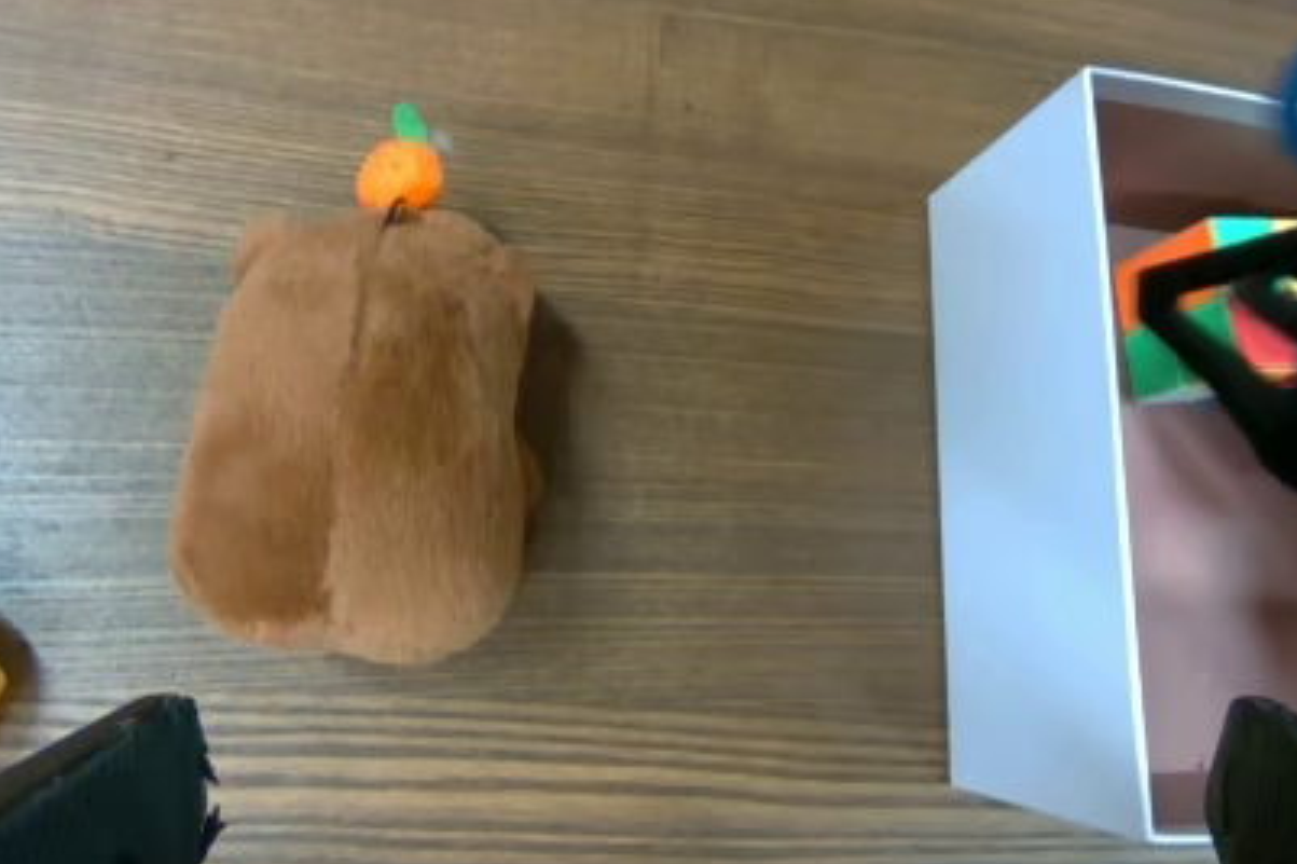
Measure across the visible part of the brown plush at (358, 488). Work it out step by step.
Physical size ≈ 10.3 cm
Edge pixels: (334, 652), (402, 207)
Apparent size = √((402 - 334)² + (652 - 207)²) = 450 px
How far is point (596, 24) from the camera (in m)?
0.342
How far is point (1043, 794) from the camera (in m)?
0.263
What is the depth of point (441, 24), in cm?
32.8
